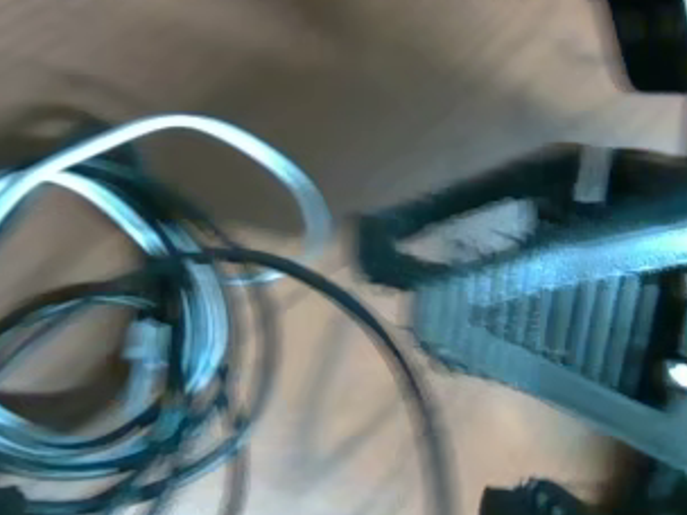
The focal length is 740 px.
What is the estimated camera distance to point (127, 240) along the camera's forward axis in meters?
0.26

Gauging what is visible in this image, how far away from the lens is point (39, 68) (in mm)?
253

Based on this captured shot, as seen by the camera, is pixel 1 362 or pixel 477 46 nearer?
pixel 1 362

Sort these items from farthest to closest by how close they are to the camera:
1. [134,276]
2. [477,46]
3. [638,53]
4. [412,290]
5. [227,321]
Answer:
1. [477,46]
2. [227,321]
3. [134,276]
4. [638,53]
5. [412,290]

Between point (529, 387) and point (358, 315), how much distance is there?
0.15m

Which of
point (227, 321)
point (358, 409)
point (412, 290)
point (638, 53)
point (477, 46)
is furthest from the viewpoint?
point (477, 46)

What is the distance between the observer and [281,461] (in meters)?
0.29

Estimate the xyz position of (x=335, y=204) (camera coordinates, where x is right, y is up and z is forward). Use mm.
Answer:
(-5, 24, 329)

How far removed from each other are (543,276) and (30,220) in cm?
16.9

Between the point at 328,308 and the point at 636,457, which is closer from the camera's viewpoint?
the point at 328,308

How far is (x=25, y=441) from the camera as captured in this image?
0.21m

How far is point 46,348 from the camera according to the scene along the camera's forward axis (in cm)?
23.7

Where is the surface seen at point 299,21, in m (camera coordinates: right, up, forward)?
(-0.021, 0.108, 0.335)

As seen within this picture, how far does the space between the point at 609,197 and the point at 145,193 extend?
149 millimetres

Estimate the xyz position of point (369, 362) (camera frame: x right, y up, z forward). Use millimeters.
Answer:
(10, -46, 325)

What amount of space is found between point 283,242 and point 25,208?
107 mm

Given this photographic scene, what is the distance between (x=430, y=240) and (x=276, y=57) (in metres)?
0.14

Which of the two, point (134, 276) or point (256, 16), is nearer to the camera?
point (134, 276)

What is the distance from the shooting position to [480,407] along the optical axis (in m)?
0.36

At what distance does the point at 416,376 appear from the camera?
34.1cm

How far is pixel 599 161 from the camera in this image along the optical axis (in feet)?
0.76

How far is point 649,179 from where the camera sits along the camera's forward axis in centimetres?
20.3

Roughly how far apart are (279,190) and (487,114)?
5.93 inches
